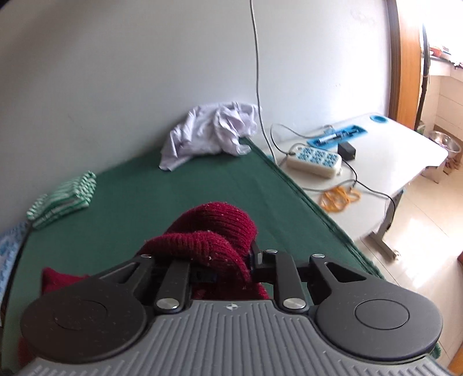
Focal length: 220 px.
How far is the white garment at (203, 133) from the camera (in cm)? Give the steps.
Actual span ≈ 27.3 cm
Opposite edges: (164, 143), (256, 122)
Span in the image = √((256 − 164)² + (143 − 122)²) = 94 px
Depth = focal length × actual span / span in the image = 220 × 27.3 / 94 = 63.9 cm
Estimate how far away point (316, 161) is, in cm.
60.2
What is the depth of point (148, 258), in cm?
8.4
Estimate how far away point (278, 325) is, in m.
0.049
